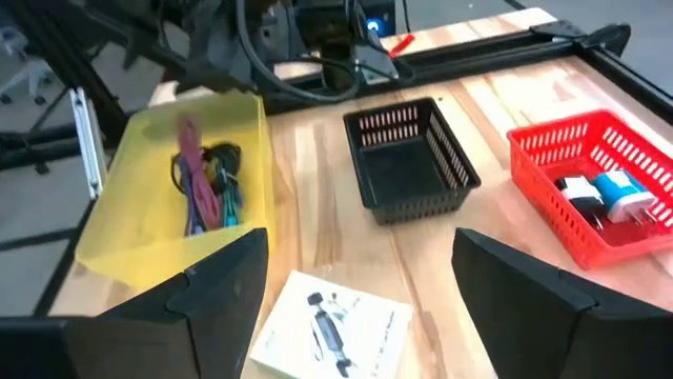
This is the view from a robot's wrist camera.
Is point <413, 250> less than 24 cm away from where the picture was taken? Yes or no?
No
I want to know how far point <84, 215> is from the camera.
44.4 cm
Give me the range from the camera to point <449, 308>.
29.6 cm
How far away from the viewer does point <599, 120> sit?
35.2 cm
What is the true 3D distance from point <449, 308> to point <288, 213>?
19.9 cm
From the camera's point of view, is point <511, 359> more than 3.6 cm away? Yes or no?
Yes
